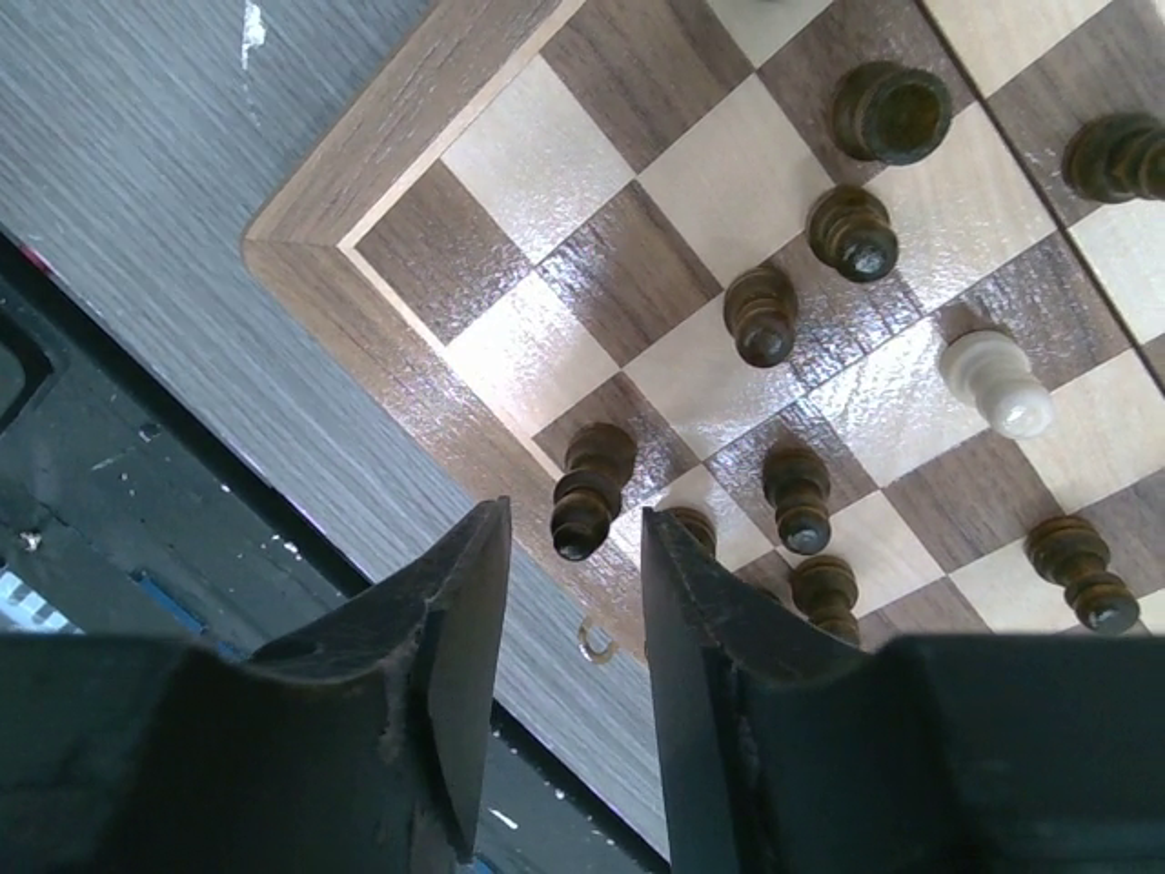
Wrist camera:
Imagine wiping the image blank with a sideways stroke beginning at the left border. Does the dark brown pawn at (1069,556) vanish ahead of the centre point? No.
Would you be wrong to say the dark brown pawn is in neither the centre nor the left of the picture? No.
